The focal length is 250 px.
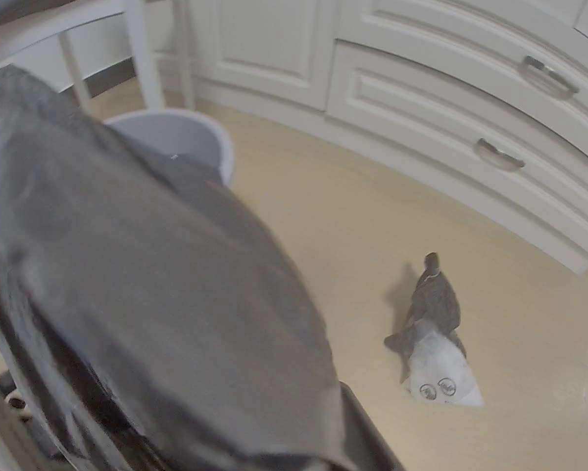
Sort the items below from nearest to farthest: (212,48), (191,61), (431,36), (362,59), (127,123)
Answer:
(127,123)
(431,36)
(362,59)
(212,48)
(191,61)

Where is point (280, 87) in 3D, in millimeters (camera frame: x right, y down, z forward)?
(-39, -380, 607)

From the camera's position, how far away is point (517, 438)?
9.29 inches

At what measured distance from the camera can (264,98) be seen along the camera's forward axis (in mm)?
668

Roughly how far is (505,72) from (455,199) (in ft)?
1.038

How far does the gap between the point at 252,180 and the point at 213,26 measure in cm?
46.2

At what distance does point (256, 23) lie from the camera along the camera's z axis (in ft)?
1.672

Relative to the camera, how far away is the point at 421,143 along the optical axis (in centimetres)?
50.9

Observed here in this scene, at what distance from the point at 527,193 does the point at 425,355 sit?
1.438 feet

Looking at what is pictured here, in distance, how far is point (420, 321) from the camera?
310 mm

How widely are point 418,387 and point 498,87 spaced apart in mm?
508

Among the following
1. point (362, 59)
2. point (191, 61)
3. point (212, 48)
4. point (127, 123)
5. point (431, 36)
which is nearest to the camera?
point (127, 123)

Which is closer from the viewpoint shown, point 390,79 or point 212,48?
point 390,79

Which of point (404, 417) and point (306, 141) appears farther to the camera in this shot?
point (306, 141)

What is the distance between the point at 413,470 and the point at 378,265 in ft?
1.068

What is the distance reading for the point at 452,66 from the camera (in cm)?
35.9

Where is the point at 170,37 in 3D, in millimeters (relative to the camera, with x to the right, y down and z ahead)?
(-400, -629, 655)

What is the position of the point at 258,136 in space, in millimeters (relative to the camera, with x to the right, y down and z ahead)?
(-96, -265, 664)

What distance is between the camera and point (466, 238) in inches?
19.05

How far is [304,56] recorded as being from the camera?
517 millimetres

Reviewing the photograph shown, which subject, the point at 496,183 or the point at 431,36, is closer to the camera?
the point at 431,36

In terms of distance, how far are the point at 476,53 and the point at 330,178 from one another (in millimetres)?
384

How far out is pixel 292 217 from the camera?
1.614 feet
